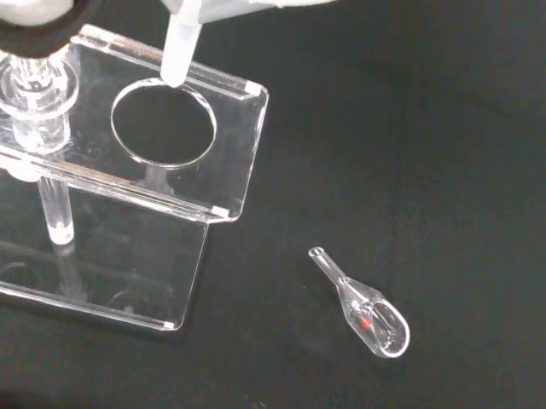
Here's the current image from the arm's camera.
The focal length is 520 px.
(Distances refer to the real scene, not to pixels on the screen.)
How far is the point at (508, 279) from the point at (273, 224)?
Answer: 230 mm
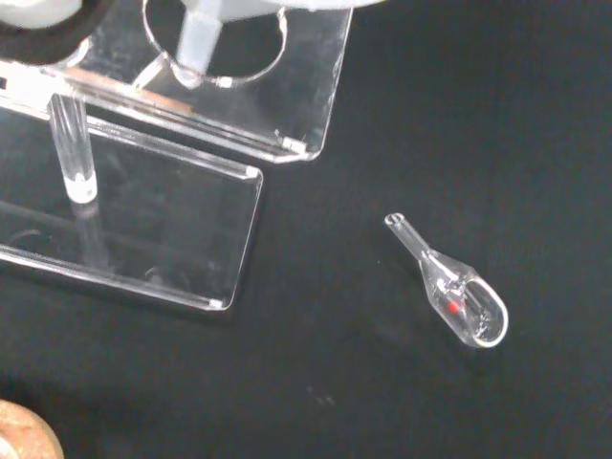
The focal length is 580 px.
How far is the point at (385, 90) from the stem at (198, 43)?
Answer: 281 mm
